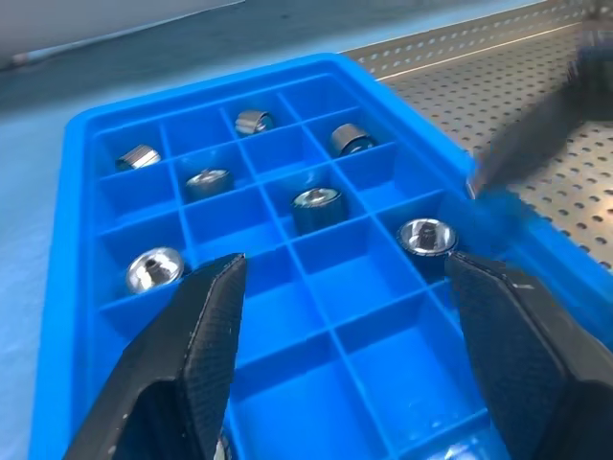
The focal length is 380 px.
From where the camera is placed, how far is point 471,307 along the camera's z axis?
8.9cm

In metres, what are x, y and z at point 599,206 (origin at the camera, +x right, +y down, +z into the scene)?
(0.207, -0.020, 0.258)

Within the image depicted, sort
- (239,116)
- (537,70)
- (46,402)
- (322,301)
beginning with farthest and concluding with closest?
1. (537,70)
2. (239,116)
3. (322,301)
4. (46,402)

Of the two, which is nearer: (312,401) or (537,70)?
(312,401)

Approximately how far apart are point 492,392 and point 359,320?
9.7 centimetres

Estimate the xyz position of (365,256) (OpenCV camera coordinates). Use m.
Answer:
(0.037, 0.014, 0.233)

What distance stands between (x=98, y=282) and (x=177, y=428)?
157 millimetres

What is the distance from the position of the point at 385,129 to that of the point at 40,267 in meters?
0.261

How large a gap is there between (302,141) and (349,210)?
0.272 feet

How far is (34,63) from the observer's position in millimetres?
514

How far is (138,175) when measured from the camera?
0.263 metres

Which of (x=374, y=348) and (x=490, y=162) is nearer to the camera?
(x=490, y=162)

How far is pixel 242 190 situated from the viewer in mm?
239

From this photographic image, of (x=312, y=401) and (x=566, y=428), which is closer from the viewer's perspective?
(x=566, y=428)

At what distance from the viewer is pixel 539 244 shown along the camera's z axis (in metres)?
0.172

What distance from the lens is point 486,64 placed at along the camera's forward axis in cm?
41.9

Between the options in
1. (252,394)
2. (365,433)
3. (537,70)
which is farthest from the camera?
(537,70)

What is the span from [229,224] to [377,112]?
135 millimetres

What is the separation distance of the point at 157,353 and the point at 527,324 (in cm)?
6.6

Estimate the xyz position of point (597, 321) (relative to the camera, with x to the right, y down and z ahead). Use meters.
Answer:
(0.121, 0.036, 0.153)

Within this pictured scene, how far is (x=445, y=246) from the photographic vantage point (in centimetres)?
21.0

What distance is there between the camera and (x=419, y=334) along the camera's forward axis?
19.2cm

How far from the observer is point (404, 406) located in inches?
6.72
